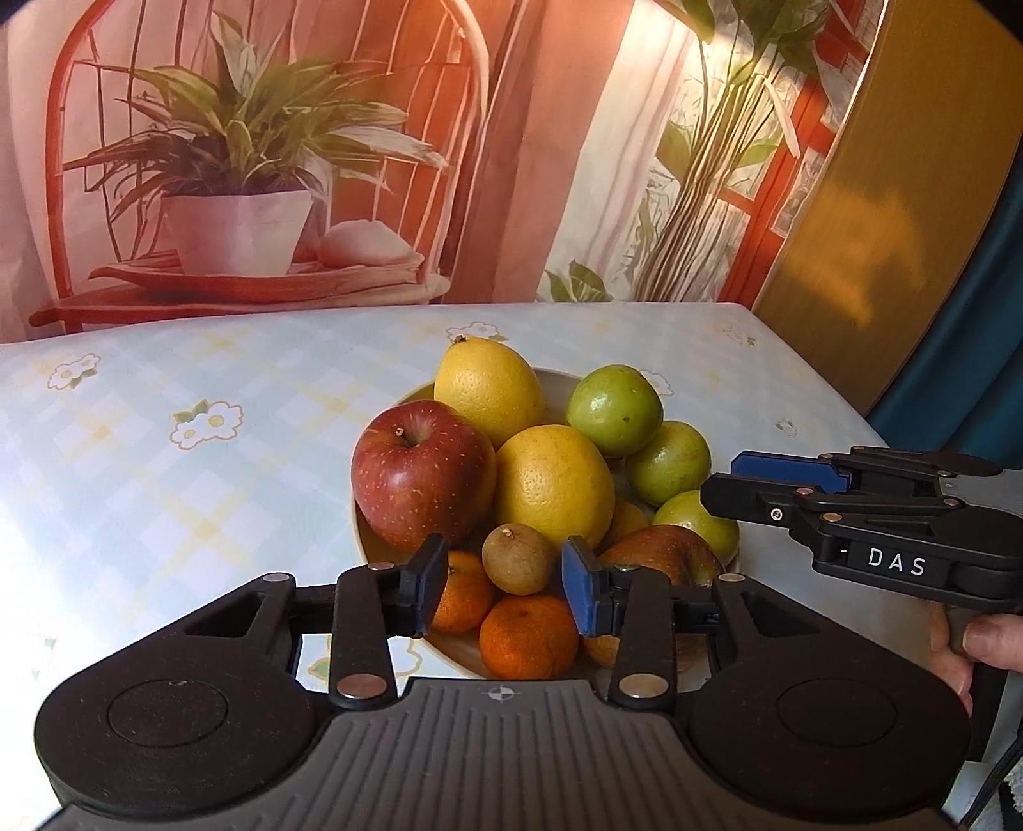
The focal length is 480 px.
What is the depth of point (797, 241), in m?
0.58
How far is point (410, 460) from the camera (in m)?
0.18
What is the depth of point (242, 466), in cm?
22.5
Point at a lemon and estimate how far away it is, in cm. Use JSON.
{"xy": [555, 486], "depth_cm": 19.4}
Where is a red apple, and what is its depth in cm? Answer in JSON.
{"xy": [424, 468], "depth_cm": 17.6}
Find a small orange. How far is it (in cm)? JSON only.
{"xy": [527, 636], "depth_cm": 16.3}
